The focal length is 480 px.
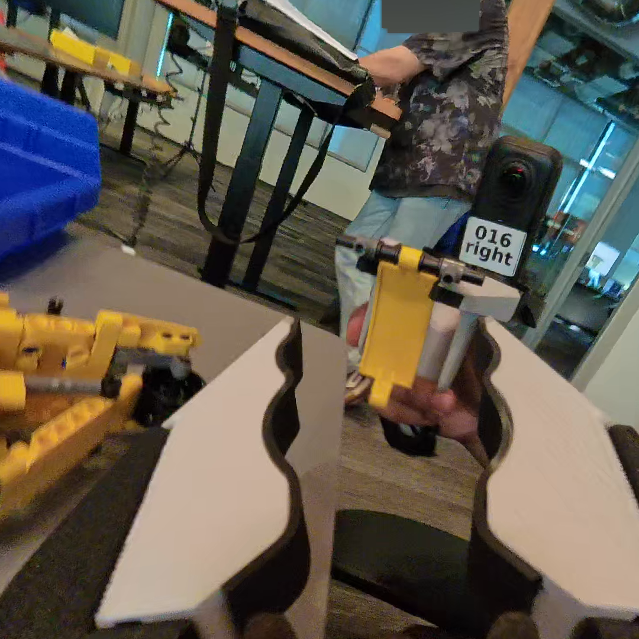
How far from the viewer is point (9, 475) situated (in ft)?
0.53

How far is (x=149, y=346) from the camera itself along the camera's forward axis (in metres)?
0.23

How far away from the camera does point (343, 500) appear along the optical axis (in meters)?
1.41

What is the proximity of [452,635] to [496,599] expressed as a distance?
0.31 m

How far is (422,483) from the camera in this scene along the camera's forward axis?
64.47 inches

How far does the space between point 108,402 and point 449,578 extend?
0.29m

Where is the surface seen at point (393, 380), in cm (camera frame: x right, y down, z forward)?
(3.2, 2.7, 19.1)

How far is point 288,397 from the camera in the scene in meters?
0.10

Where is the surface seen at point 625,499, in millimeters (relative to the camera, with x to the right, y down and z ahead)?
(49, 29, 67)

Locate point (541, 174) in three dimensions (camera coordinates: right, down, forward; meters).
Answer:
(0.133, -0.083, 0.274)

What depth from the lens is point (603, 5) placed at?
128.01 inches

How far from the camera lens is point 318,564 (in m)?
0.21

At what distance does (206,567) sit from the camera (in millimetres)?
66

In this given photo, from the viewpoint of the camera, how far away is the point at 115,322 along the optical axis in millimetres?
213
